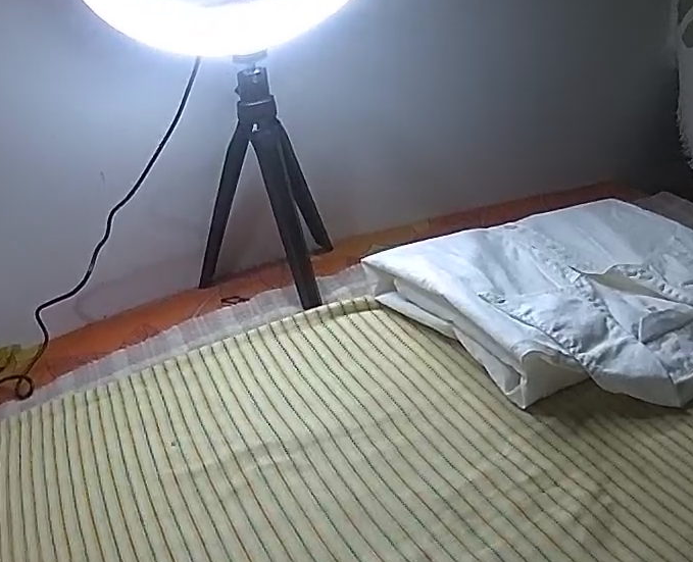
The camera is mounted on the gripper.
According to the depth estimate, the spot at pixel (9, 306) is 50.6 centimetres from the camera.
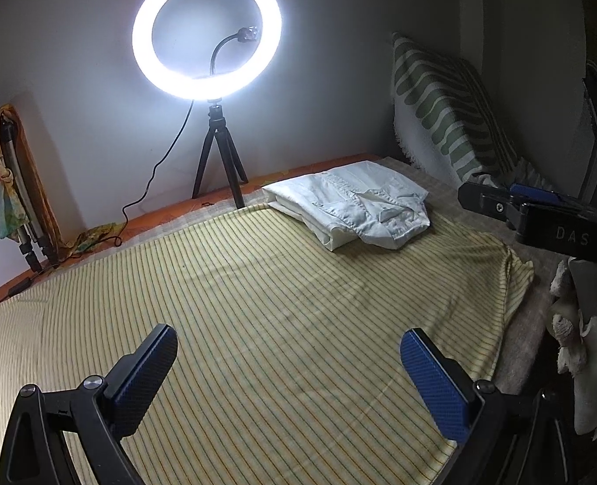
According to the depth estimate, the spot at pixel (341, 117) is 66.8 centimetres from the camera.
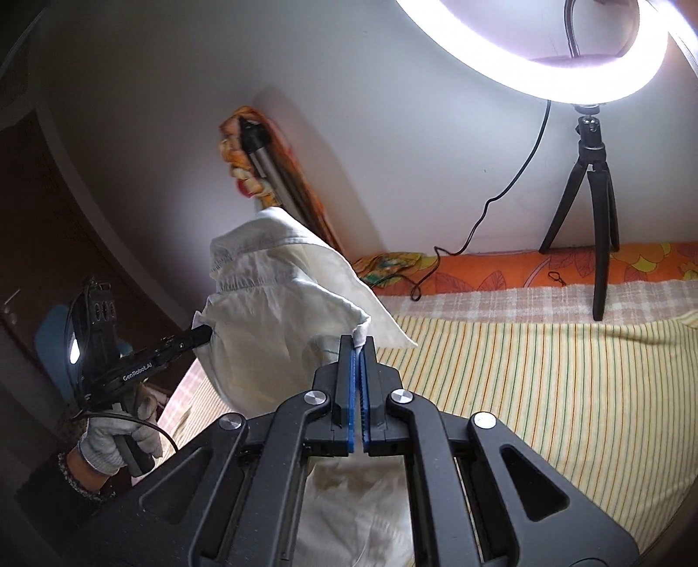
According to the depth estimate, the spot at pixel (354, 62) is 23.9 centimetres from the camera.
